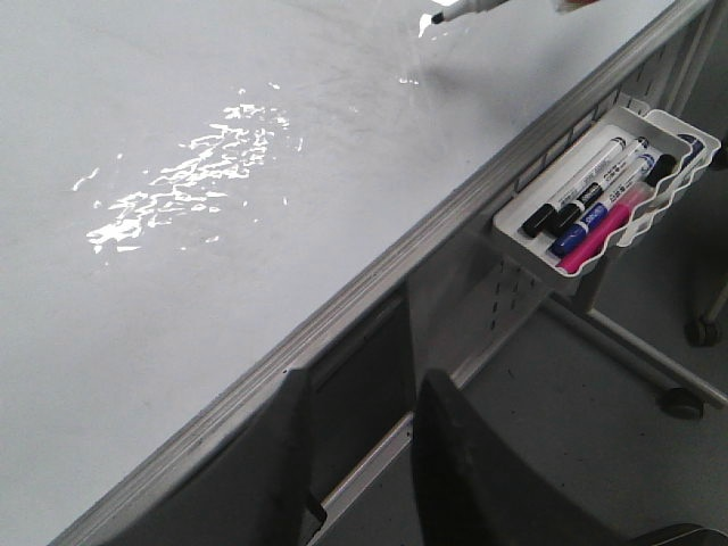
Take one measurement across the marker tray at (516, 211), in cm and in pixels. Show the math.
True span ~ 11.4 cm
Opposite edges: (568, 149), (644, 233)
Apparent span = sqrt((644 - 568)**2 + (233 - 149)**2) = 113 px
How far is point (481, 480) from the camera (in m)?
0.075
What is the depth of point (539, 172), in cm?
51.5
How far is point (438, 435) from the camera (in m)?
0.090
